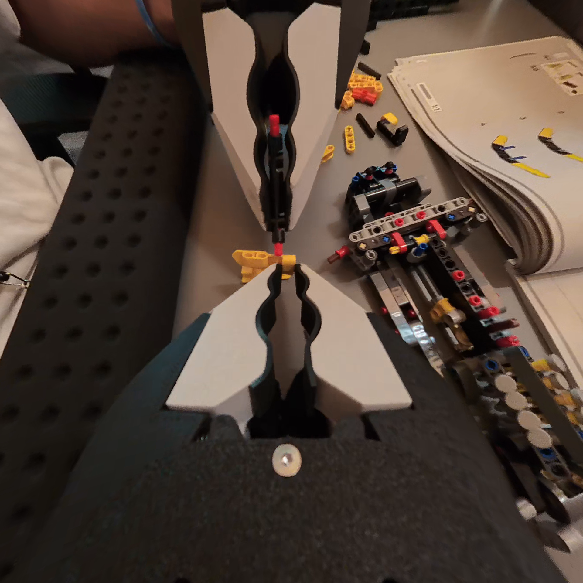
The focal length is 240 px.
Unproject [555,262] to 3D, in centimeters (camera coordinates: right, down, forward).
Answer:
(16.3, -1.8, 15.1)

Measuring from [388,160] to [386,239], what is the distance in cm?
10.6

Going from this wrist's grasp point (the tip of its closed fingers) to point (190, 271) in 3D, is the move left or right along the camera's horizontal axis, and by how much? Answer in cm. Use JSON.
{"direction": "left", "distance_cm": 7.5}

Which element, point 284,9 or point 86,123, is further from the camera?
point 86,123

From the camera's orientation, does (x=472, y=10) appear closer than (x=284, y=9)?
No

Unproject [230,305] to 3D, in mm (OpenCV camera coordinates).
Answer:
(-25, 6, 100)

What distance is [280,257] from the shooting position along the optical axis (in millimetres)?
149

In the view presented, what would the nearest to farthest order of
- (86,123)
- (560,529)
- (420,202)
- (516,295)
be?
(560,529) → (516,295) → (420,202) → (86,123)

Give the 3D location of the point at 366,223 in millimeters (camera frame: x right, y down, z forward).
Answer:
(53, -48, 174)

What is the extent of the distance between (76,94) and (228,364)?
0.406m

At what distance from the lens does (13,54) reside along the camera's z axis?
270 mm

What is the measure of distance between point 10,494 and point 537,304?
31.8 centimetres

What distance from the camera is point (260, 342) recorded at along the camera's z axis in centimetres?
8.2

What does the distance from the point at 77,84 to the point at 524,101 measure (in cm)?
49.0

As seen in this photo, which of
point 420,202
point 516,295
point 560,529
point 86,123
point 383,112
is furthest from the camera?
point 86,123

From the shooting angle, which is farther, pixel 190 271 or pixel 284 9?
pixel 190 271

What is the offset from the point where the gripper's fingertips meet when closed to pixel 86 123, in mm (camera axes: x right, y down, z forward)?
(-237, -180, 132)

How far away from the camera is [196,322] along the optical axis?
0.091m

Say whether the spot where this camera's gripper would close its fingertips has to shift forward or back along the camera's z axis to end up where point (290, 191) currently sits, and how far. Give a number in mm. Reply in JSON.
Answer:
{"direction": "back", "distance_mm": 23}

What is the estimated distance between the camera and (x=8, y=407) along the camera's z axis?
13.4 cm

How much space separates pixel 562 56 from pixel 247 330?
437mm

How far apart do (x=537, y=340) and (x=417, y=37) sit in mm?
349

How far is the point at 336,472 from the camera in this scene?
0.048 meters

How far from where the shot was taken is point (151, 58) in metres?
0.245

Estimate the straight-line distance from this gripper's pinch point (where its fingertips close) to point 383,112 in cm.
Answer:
20.6

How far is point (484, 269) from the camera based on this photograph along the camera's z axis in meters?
0.178

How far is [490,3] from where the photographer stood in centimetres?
30.4
